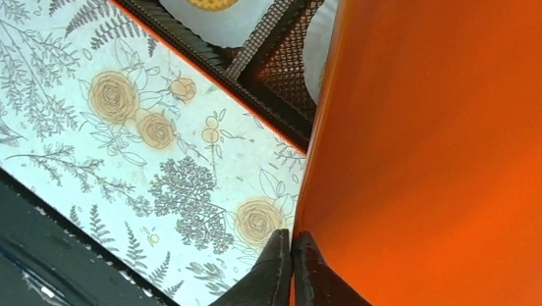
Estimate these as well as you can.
Q: which is nearer, pixel (522, 140) or pixel (222, 291)
A: pixel (522, 140)
Q: Tell me the distance from the viewpoint to pixel (267, 111).
A: about 26.7 cm
Q: How much farther than pixel (308, 260) is pixel (176, 45) from the camera?
A: about 15.7 cm
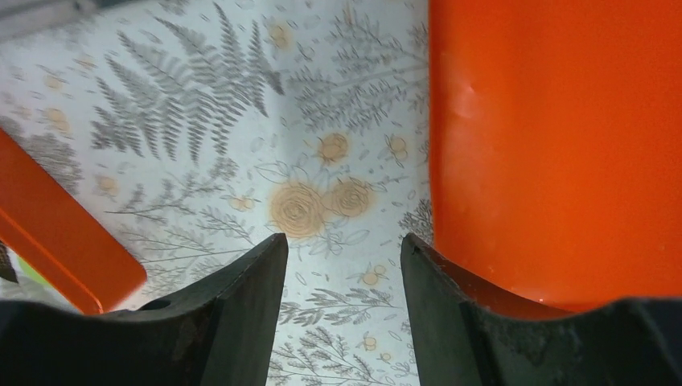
Q: which is nearer, pixel (445, 66) or pixel (367, 295)
A: pixel (445, 66)
Q: Tell me the distance from the viewpoint to pixel (601, 140).
A: about 22.7 cm
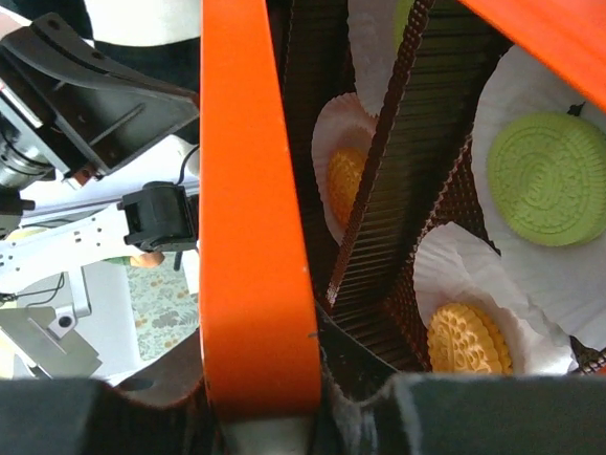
Q: which is nearer, pixel (229, 137) or pixel (537, 73)
A: pixel (229, 137)
Q: Tell me the distance from the viewpoint to pixel (227, 451).
A: about 9.1 cm
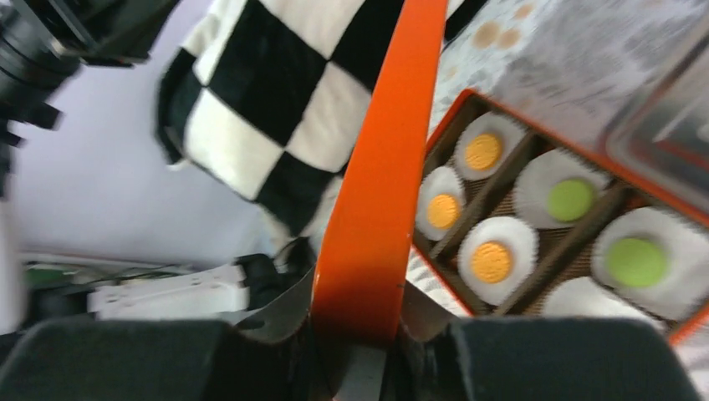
Q: which is nearer, pixel (655, 241) or pixel (228, 23)
A: pixel (655, 241)
Q: Tell me the distance from the viewpoint to pixel (569, 176).
A: about 39.4 cm
